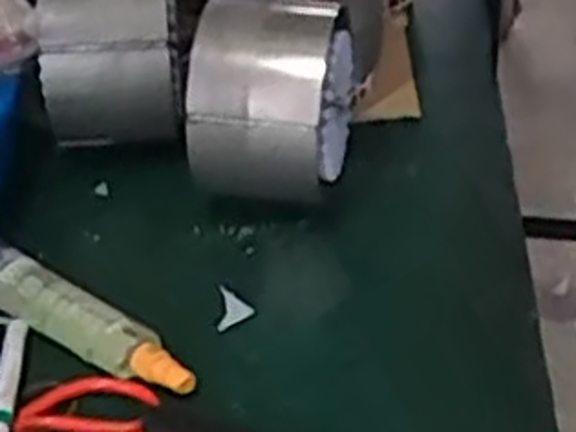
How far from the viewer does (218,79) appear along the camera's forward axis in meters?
0.855

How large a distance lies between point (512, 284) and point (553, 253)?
1.024m

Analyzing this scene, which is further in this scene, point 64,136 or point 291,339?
point 64,136

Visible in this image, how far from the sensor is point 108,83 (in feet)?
2.996

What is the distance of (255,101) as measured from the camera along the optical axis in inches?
34.18

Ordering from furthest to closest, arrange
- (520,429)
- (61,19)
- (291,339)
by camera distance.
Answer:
(61,19), (291,339), (520,429)

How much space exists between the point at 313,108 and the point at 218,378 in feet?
0.692

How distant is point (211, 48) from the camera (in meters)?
0.850

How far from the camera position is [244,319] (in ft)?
2.692

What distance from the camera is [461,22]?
1234 millimetres

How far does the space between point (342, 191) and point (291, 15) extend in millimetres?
143

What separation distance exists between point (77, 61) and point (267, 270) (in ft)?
0.691

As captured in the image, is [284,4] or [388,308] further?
[284,4]

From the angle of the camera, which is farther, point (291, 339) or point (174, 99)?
point (174, 99)

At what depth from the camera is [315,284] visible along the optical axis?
33.57 inches

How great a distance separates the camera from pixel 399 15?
1173mm

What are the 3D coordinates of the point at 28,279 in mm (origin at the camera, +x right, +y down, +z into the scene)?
(-178, 43, 807)

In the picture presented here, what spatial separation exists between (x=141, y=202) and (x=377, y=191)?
18.7 centimetres

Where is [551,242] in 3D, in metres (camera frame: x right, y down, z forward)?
(0.418, 0.042, 1.838)

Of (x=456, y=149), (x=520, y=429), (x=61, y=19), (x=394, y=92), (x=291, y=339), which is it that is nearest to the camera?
(x=520, y=429)

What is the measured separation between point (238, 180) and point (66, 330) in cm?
19.3

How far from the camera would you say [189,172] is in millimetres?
935

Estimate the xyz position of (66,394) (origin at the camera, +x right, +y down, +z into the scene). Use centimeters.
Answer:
(-14.3, 11.6, 75.9)
